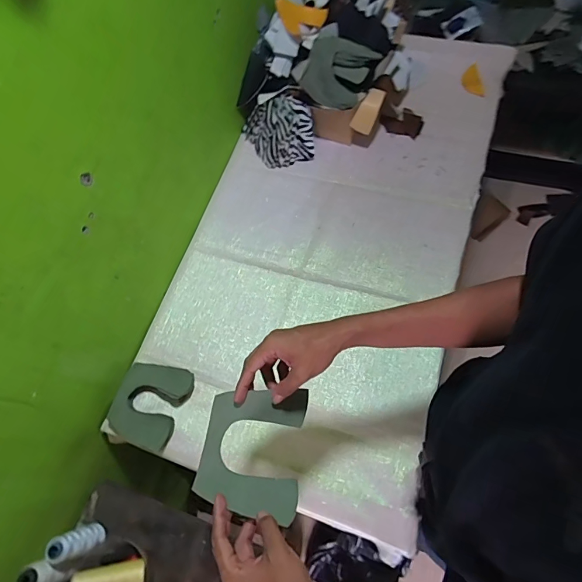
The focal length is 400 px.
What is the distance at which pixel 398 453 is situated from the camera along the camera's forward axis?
714 mm

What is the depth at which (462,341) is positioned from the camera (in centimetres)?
48.1

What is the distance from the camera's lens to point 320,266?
880 mm

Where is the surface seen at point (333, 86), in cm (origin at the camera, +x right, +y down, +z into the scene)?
(9.6, -45.7, 88.5)

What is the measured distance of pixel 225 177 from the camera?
3.195 ft

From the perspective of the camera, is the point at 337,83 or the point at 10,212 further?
the point at 337,83

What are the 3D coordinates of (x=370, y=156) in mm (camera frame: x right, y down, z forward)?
(195, -330, 973)

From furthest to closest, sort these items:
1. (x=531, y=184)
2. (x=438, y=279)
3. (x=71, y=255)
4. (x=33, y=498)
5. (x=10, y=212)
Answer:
(x=531, y=184)
(x=438, y=279)
(x=33, y=498)
(x=71, y=255)
(x=10, y=212)

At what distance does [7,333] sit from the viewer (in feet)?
1.778

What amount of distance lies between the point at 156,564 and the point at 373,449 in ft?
1.415

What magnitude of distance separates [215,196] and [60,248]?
0.431 metres

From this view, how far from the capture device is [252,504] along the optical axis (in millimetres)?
460

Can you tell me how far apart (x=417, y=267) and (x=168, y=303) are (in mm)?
551

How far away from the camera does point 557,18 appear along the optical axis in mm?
1101

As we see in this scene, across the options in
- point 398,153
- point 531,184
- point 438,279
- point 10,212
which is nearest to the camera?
point 10,212

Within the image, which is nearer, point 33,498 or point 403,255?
point 33,498

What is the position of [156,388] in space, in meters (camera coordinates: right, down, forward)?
(-0.265, 0.191, 0.778)

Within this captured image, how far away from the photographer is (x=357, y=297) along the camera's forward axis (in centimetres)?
84.0

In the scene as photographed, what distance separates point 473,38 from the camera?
1.096 metres

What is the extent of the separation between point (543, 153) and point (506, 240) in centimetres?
34.6

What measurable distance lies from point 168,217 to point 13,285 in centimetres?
37.2

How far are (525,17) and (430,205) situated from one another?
697 mm

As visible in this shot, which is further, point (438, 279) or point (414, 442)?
point (438, 279)
